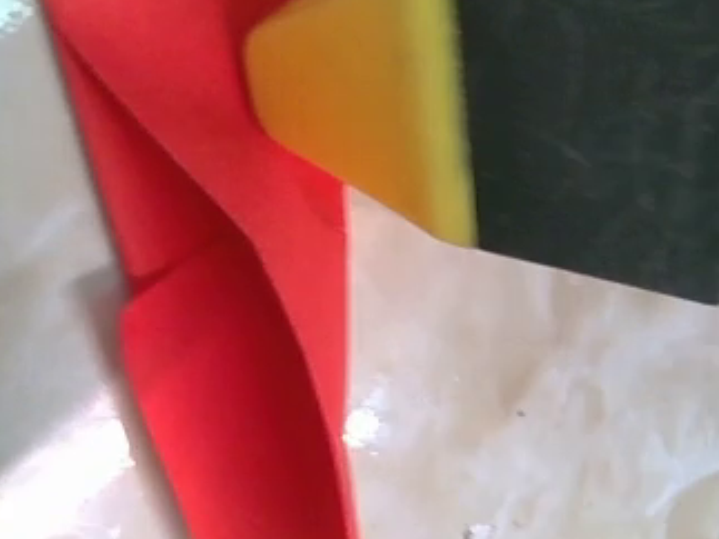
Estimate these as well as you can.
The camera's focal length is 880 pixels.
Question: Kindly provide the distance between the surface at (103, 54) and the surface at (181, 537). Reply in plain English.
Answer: Roughly 2.7 inches.

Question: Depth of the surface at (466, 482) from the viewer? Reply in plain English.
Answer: Maybe 6.8 inches.

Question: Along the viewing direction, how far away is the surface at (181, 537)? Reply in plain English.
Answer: The camera is 5.0 inches from the surface at (181, 537).

